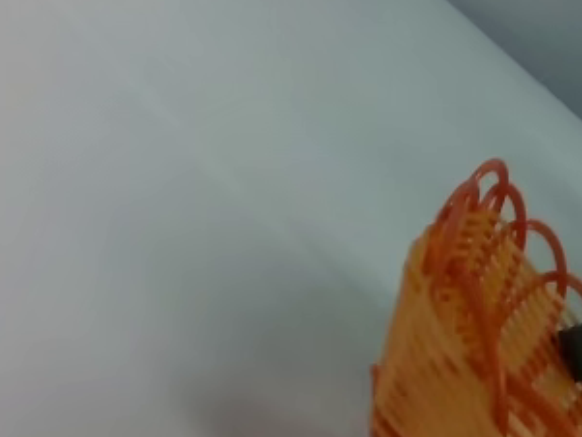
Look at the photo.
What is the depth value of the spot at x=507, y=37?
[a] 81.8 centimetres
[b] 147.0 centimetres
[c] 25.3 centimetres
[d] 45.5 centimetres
a

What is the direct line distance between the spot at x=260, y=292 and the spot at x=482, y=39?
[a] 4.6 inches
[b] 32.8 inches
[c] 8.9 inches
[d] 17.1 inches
d

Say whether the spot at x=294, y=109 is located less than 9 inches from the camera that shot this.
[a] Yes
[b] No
b

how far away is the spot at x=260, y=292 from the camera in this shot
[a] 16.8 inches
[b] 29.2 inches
a

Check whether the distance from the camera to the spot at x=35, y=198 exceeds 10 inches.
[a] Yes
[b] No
a

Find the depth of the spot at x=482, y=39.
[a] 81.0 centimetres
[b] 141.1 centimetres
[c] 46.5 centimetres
a

